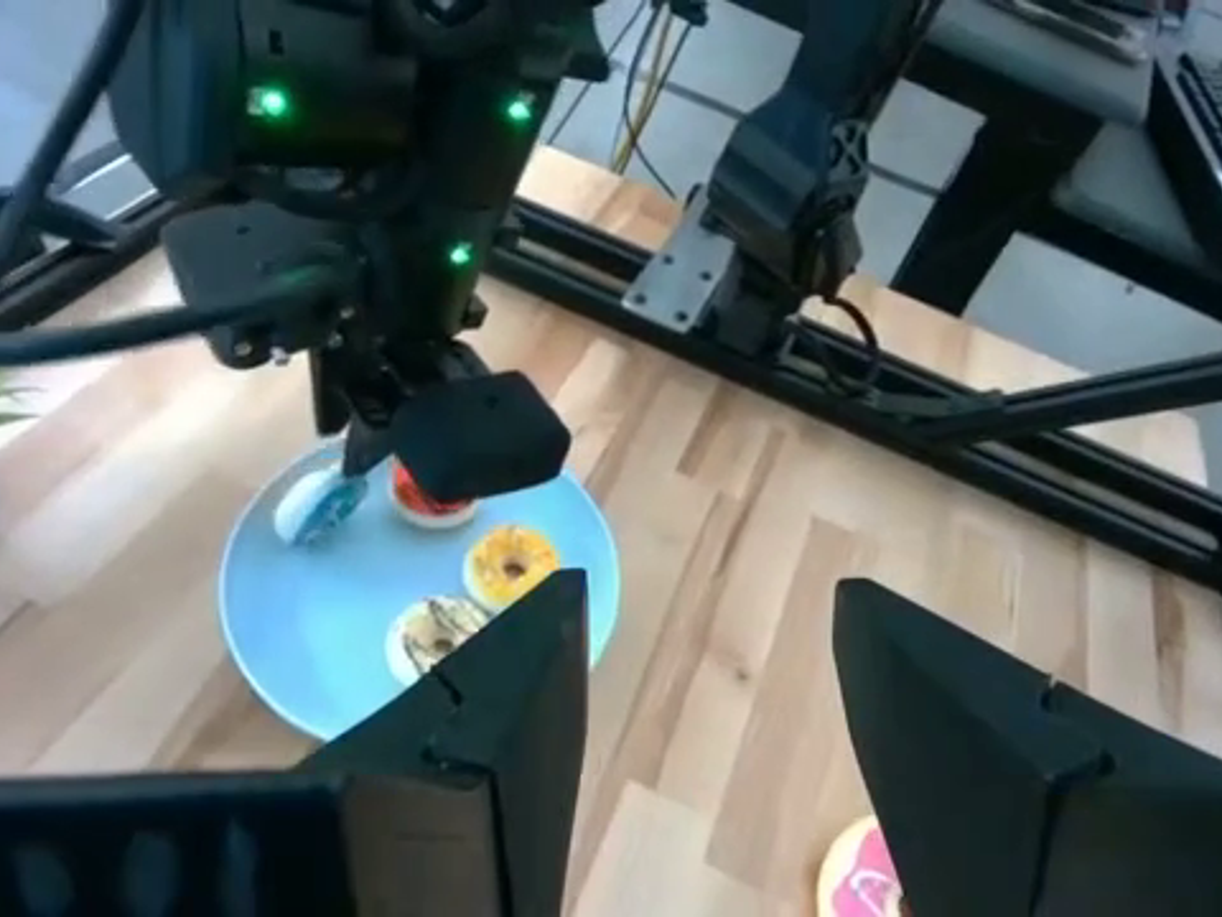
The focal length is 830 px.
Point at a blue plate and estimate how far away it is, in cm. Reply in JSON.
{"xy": [311, 599], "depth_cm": 39.0}
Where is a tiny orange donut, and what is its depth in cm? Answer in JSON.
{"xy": [515, 561], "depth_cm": 41.9}
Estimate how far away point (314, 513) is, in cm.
40.0
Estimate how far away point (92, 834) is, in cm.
3.5
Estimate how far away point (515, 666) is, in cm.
7.7
